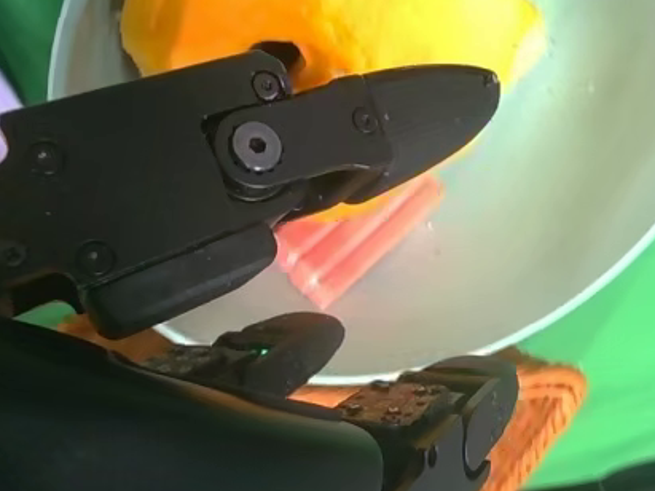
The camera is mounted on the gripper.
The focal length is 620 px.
how far away is the spot at pixel x=252, y=201 from the camera in this shot
Use a full sentence.
Answer:
The distance between the lens and the spot at pixel x=252, y=201 is 8.3 centimetres.
How far from the camera would you say the spot at pixel x=39, y=161 is? Use a full sentence.
Answer:
In this image, the depth of the spot at pixel x=39, y=161 is roughly 7.1 centimetres.
How much more distant from the viewpoint is the spot at pixel x=356, y=290 than the spot at pixel x=352, y=136? Use a full sentence.
Answer:
Relative to the camera, the spot at pixel x=356, y=290 is deeper than the spot at pixel x=352, y=136 by 18.7 centimetres.
What's the range from the camera to the spot at pixel x=628, y=485? Use a full sentence.
Answer:
The spot at pixel x=628, y=485 has a depth from the camera of 97.8 centimetres.
